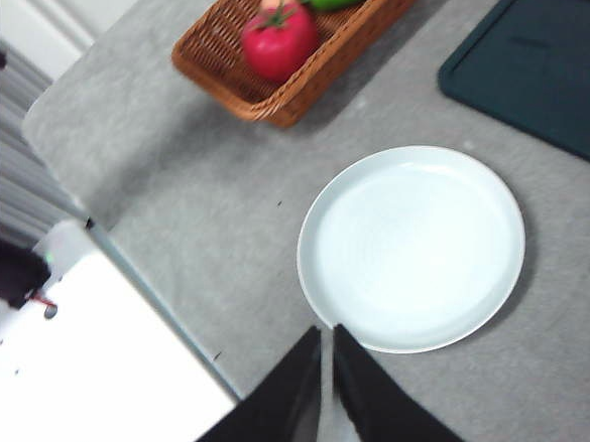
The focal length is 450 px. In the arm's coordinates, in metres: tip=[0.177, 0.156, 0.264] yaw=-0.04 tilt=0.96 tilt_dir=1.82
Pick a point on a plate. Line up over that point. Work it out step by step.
Plate: pixel (411, 247)
Going straight down, the gripper lands at: (453, 438)
Offset right in the image ≈ -0.013 m
Offset up in the image ≈ 0.148 m
Image right, in the arm's axes = (cos(yaw), sin(yaw)) = (cos(-0.04), sin(-0.04)) = (0.999, -0.040)
Image up, in the arm's axes = (-sin(yaw), cos(yaw)) = (0.040, 0.999)
Move = offset right * image right + offset up * image up = -0.013 * (0.999, -0.040) + 0.148 * (0.040, 0.999) = (-0.007, 0.148) m
Target = tip + move = (0.177, 0.156) + (-0.007, 0.148) = (0.170, 0.304) m
Distance to move = sqrt((-0.007)^2 + 0.148^2) = 0.148 m
Lined up before moving (within 0.02 m)? 0.148 >= 0.02, so no
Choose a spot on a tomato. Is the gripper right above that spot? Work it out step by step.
Tomato: pixel (279, 38)
Going straight down, the gripper lands at: (453, 438)
Offset right in the image ≈ -0.114 m
Offset up in the image ≈ 0.375 m
Image right, in the arm's axes = (cos(yaw), sin(yaw)) = (cos(-0.04), sin(-0.04)) = (0.999, -0.040)
Image up, in the arm's axes = (-sin(yaw), cos(yaw)) = (0.040, 0.999)
Move = offset right * image right + offset up * image up = -0.114 * (0.999, -0.040) + 0.375 * (0.040, 0.999) = (-0.099, 0.379) m
Target = tip + move = (0.177, 0.156) + (-0.099, 0.379) = (0.078, 0.535) m
Distance to move = sqrt((-0.099)^2 + 0.379^2) = 0.392 m
Lined up (within 0.02 m)? 0.392 >= 0.02, so no
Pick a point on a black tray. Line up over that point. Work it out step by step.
Black tray: pixel (549, 63)
Going straight down, the gripper lands at: (453, 438)
Offset right in the image ≈ 0.128 m
Offset up in the image ≈ 0.303 m
Image right, in the arm's axes = (cos(yaw), sin(yaw)) = (cos(-0.04), sin(-0.04)) = (0.999, -0.040)
Image up, in the arm's axes = (-sin(yaw), cos(yaw)) = (0.040, 0.999)
Move = offset right * image right + offset up * image up = 0.128 * (0.999, -0.040) + 0.303 * (0.040, 0.999) = (0.140, 0.298) m
Target = tip + move = (0.177, 0.156) + (0.140, 0.298) = (0.317, 0.454) m
Distance to move = sqrt(0.140^2 + 0.298^2) = 0.329 m
Lined up before moving (within 0.02 m)? 0.329 >= 0.02, so no
